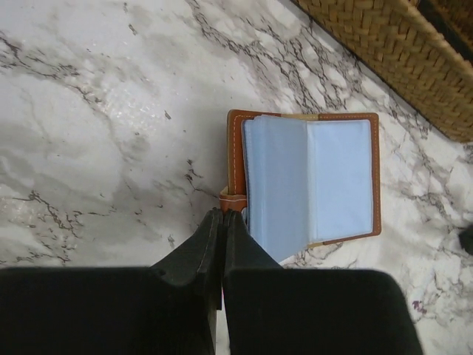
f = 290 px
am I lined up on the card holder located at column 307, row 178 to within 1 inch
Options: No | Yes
No
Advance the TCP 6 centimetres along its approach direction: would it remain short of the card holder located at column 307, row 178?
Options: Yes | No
No
